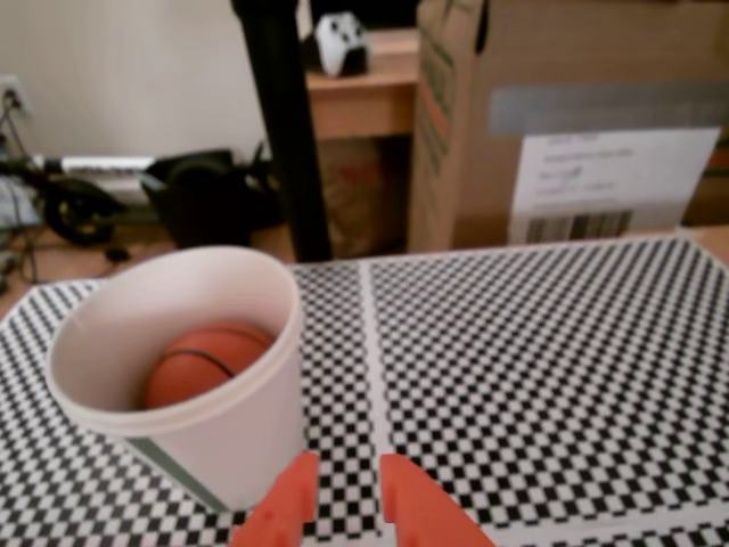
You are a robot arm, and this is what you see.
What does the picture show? A white cup holding a small orange ball with black lines sits on a black-and-white checkered surface in front of a gripper, with a cardboard box behind it.
I'd like to know the distance between the cardboard box at (570, 120) and the basketball at (206, 360). Roughly 40.7 centimetres.
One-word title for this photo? Basketball
Say the depth of the checkered tabletop at (547, 365). 24.6 centimetres from the camera.
How far off is the basketball at (206, 360) from whoever took this picture? The depth is 16.2 centimetres.
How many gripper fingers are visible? There are two gripper fingers visible.
